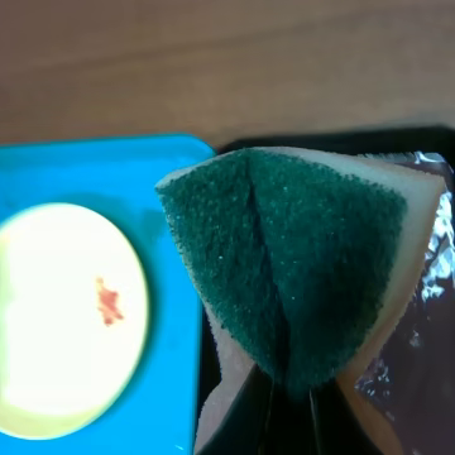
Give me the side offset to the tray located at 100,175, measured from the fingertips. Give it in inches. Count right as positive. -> -6.9
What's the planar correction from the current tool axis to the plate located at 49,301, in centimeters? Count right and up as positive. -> -21.0, -13.6
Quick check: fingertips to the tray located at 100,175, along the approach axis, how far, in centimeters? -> 28.6
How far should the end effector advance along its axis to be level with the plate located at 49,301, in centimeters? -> 22.2
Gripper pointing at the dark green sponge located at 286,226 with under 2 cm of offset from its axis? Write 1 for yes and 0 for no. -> 0
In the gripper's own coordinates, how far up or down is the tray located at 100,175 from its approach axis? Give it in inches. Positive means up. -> -1.6
